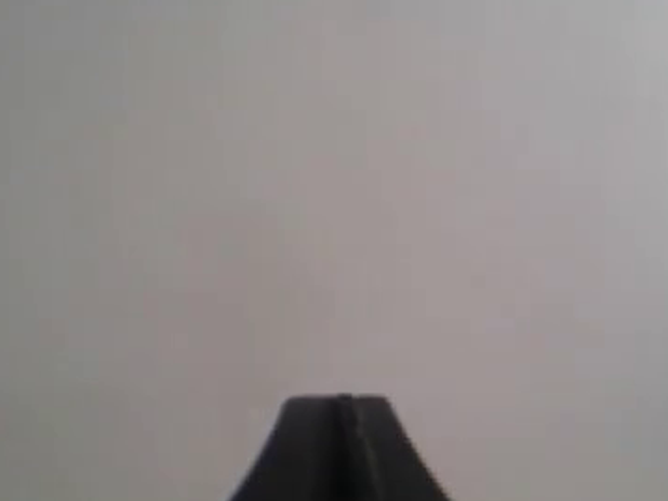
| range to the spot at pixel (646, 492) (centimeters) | 101.2 |
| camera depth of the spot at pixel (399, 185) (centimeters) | 78.7 |
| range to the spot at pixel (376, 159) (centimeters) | 77.1 |
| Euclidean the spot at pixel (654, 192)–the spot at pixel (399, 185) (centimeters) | 29.0 |
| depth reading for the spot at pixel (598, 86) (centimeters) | 84.9 |
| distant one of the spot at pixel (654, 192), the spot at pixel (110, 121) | spot at pixel (654, 192) |
